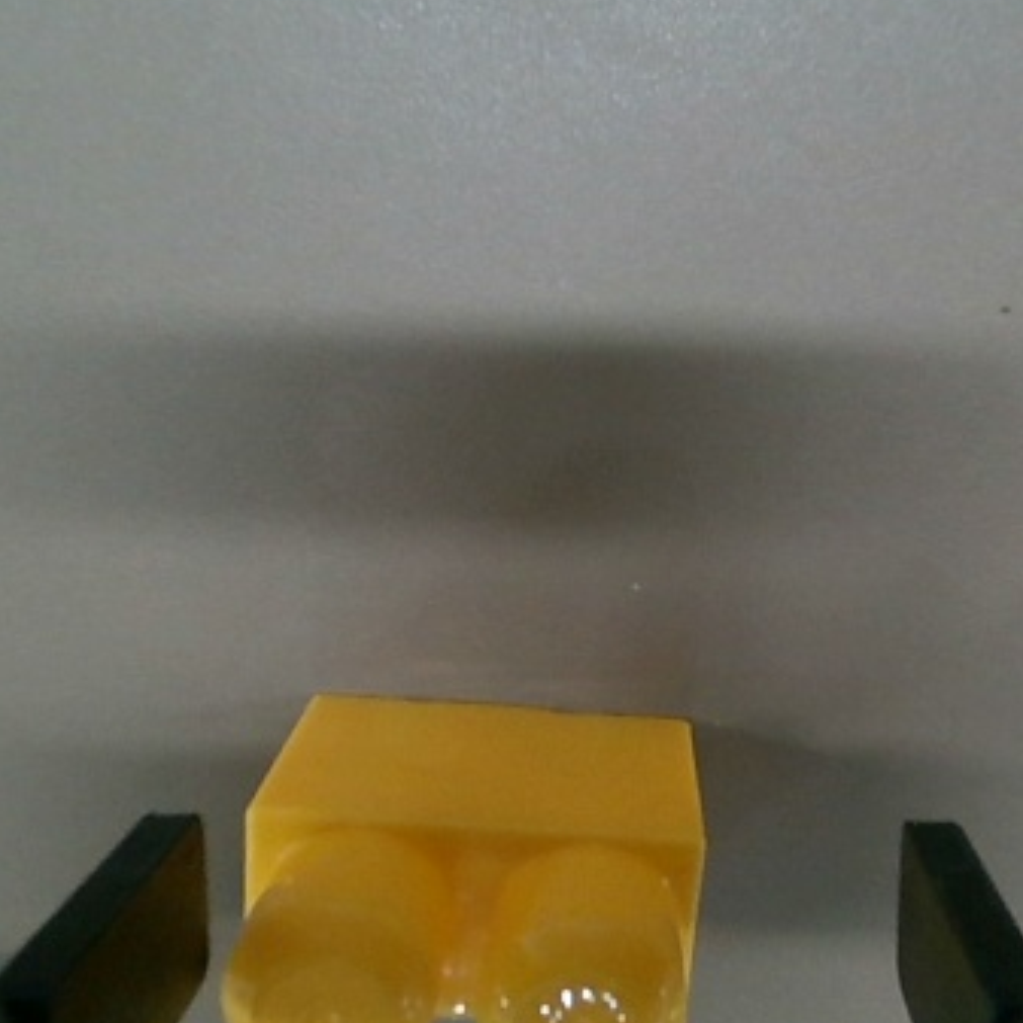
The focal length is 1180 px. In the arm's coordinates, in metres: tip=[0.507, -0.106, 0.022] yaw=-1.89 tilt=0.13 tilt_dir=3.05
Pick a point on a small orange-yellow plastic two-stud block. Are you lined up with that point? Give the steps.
Small orange-yellow plastic two-stud block: pixel (478, 860)
Going straight down, the gripper lands at: (557, 846)
Error right in the picture ≈ -0.012 m
Error up in the picture ≈ -0.003 m
Picture right, in the arm's axes = (cos(yaw), sin(yaw)) = (cos(-1.89), sin(-1.89)) = (-0.314, -0.949)
Picture up, in the arm's axes = (-sin(yaw), cos(yaw)) = (0.949, -0.314)
Move = error right * picture right + error up * picture up = -0.012 * (-0.314, -0.949) + (-0.003) * (0.949, -0.314) = (0.001, 0.012) m
Target = tip + move = (0.507, -0.106) + (0.001, 0.012) = (0.508, -0.094) m
Distance to move = sqrt(0.001^2 + 0.012^2) = 0.012 m
Lined up (within 0.02 m)? 0.012 < 0.02, so yes
